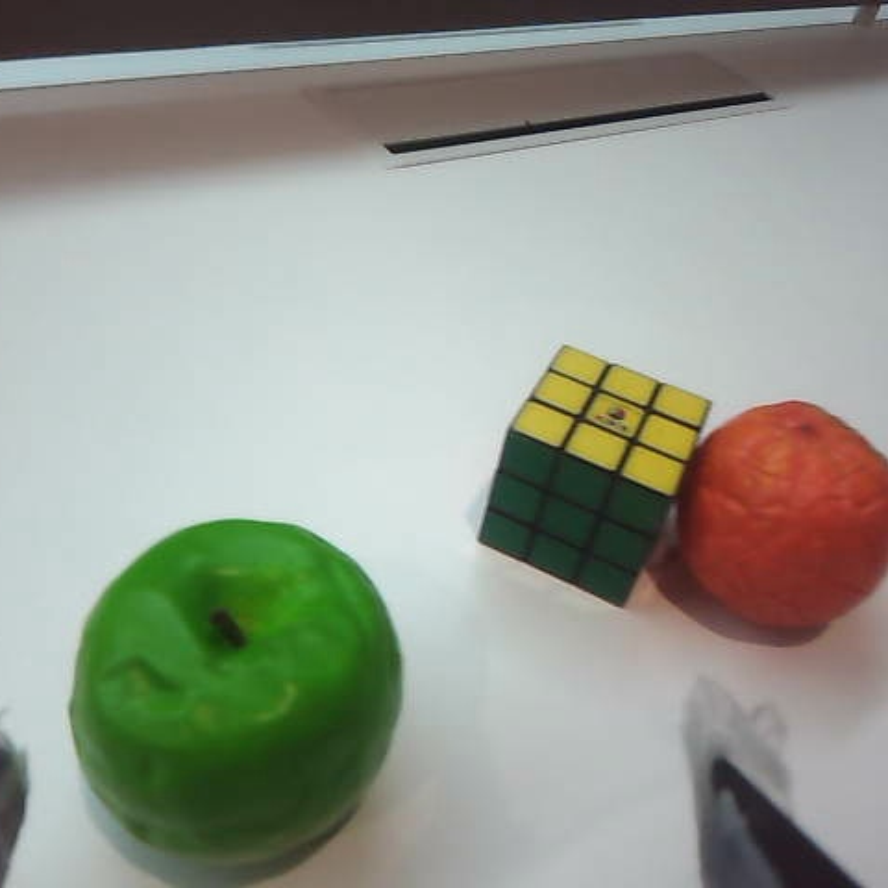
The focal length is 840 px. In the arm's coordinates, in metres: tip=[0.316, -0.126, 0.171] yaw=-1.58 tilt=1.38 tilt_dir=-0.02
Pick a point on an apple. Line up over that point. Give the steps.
Apple: pixel (235, 690)
Where the gripper would land: below the image
Offset right in the image ~ -0.028 m
Offset up in the image ~ 0.055 m
Image right, in the arm's axes = (cos(yaw), sin(yaw)) = (cos(-1.58), sin(-1.58)) = (-0.009, -1.000)
Image up, in the arm's axes = (-sin(yaw), cos(yaw)) = (1.000, -0.009)
Move = offset right * image right + offset up * image up = -0.028 * (-0.009, -1.000) + 0.055 * (1.000, -0.009) = (0.055, 0.028) m
New position = tip + move = (0.316, -0.126) + (0.055, 0.028) = (0.371, -0.098) m
Length of the move = sqrt(0.055**2 + 0.028**2) = 0.062 m
Lined up before the move (within 0.02 m)? 0.062 >= 0.02, so no
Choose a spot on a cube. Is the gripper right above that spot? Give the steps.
Cube: pixel (596, 472)
Where the gripper would land: below the image
Offset right in the image ~ 0.067 m
Offset up in the image ~ 0.152 m
Image right, in the arm's axes = (cos(yaw), sin(yaw)) = (cos(-1.58), sin(-1.58)) = (-0.009, -1.000)
Image up, in the arm's axes = (-sin(yaw), cos(yaw)) = (1.000, -0.009)
Move = offset right * image right + offset up * image up = 0.067 * (-0.009, -1.000) + 0.152 * (1.000, -0.009) = (0.151, -0.068) m
New position = tip + move = (0.316, -0.126) + (0.151, -0.068) = (0.467, -0.194) m
Length of the move = sqrt(0.151**2 + (-0.068)**2) = 0.166 m
Lined up (within 0.02 m)? 0.166 >= 0.02, so no
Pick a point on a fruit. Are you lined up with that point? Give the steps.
Fruit: pixel (792, 513)
Where the gripper would land: below the image
Offset right in the image ~ 0.125 m
Offset up in the image ~ 0.139 m
Image right, in the arm's axes = (cos(yaw), sin(yaw)) = (cos(-1.58), sin(-1.58)) = (-0.009, -1.000)
Image up, in the arm's axes = (-sin(yaw), cos(yaw)) = (1.000, -0.009)
Move = offset right * image right + offset up * image up = 0.125 * (-0.009, -1.000) + 0.139 * (1.000, -0.009) = (0.138, -0.126) m
New position = tip + move = (0.316, -0.126) + (0.138, -0.126) = (0.454, -0.252) m
Length of the move = sqrt(0.138**2 + (-0.126)**2) = 0.187 m
Lined up (within 0.02 m)? 0.187 >= 0.02, so no
